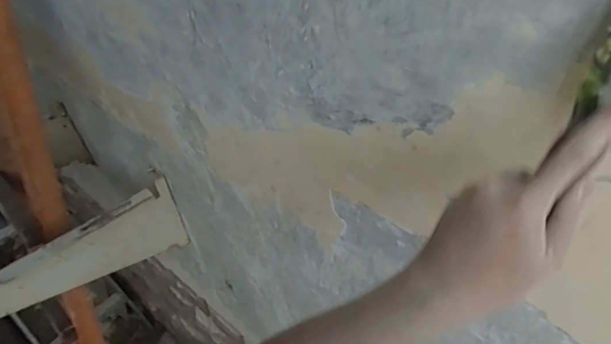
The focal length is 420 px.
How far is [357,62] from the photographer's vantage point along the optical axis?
401mm

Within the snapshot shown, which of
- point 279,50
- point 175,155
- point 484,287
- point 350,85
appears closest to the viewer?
point 484,287

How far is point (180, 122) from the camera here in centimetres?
77.4

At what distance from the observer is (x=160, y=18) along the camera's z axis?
24.62 inches

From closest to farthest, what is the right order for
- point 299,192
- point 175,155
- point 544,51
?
point 544,51 → point 299,192 → point 175,155

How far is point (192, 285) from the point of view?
54.09 inches

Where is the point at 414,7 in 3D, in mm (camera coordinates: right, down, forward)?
(87, -129, 334)

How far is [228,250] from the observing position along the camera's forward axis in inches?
40.80

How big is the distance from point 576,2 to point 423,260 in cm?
18.8

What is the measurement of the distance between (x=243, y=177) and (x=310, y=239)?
159 millimetres

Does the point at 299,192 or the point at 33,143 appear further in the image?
the point at 33,143

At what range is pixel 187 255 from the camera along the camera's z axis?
4.176 feet

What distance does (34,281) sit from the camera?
894mm

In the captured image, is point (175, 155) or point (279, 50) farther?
point (175, 155)

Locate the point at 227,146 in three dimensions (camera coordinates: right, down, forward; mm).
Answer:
(-127, -41, 690)

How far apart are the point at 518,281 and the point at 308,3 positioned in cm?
30.8

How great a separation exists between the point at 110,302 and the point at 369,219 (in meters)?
2.553

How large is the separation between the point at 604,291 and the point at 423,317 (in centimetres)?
18.0

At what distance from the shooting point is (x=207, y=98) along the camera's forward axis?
64.4 centimetres

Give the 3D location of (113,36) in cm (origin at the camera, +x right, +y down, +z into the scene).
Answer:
(-33.5, -23.6, 75.1)

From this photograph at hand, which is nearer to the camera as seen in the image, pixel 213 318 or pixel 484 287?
pixel 484 287

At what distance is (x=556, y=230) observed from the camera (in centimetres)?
25.1

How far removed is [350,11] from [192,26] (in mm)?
282
